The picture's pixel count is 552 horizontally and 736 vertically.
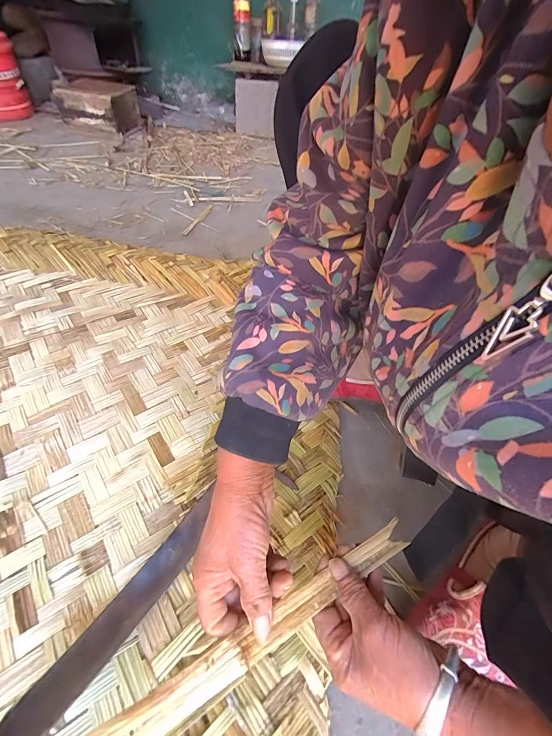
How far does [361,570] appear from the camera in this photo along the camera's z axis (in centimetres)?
30.2

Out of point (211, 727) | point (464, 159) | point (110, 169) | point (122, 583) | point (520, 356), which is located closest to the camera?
point (520, 356)

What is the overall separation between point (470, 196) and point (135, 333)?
0.580 metres

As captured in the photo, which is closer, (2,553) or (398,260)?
(398,260)

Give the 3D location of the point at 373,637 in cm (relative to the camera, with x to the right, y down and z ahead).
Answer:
(7.0, 19.3, 23.8)

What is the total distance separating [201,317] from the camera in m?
0.658

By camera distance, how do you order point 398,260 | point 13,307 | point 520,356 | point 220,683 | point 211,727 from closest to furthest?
point 520,356, point 398,260, point 220,683, point 211,727, point 13,307

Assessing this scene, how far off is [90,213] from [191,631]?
1007 mm

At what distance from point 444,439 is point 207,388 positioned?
1.412 ft

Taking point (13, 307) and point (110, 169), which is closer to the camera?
point (13, 307)

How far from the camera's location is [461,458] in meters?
0.139

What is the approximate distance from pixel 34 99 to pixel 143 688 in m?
2.061

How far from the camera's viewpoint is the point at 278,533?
383 mm

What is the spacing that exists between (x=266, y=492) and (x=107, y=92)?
154.7cm

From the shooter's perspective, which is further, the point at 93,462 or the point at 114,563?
the point at 93,462

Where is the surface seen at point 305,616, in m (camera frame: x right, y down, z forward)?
(0.024, 0.204, 0.274)

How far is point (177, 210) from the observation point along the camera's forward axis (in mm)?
979

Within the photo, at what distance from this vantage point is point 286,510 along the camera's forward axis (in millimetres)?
399

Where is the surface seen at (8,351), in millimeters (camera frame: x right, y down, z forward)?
(-450, -27, 559)

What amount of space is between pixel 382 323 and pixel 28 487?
1.516 ft

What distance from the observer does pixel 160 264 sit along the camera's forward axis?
0.744 meters

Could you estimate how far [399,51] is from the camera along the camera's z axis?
0.493ft

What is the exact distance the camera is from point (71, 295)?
674 mm
